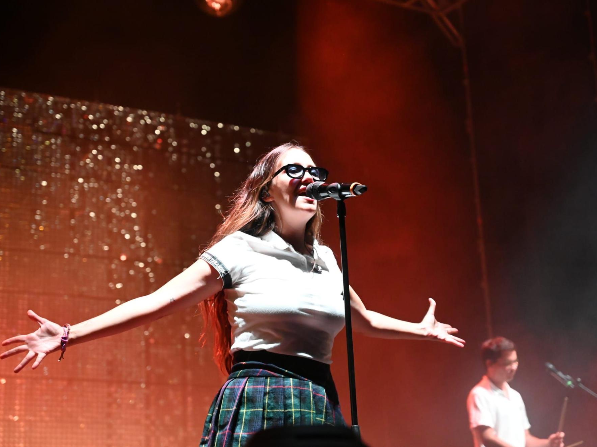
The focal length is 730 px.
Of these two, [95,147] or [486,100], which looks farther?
[486,100]

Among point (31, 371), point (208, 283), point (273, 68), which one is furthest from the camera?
point (273, 68)

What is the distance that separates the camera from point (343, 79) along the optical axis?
17.4 feet

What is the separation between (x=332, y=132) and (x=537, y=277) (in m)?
1.74

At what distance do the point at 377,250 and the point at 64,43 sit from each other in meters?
2.52

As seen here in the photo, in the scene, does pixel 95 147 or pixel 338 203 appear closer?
pixel 338 203

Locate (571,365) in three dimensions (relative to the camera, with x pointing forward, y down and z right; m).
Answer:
(4.77, 0.93, 1.78)

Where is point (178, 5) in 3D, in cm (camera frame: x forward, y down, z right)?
(484, -144, -79)

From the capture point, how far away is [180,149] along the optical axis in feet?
15.5

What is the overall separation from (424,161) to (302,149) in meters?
3.37

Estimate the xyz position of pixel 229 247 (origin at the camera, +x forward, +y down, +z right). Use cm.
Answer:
(204, 7, -19)

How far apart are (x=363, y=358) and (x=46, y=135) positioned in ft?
8.33

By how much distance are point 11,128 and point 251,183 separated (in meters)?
2.52

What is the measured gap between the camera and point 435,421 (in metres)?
5.20

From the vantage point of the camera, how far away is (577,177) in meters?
4.77

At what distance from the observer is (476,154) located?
567cm

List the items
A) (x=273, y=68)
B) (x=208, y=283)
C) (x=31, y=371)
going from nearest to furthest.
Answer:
1. (x=208, y=283)
2. (x=31, y=371)
3. (x=273, y=68)

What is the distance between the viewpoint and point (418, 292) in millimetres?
5354

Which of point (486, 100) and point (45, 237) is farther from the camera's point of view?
point (486, 100)

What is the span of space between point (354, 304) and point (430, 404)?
3.26 meters

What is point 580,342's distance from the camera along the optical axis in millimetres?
4727

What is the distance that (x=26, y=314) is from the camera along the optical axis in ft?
13.6

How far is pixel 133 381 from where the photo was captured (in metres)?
4.30
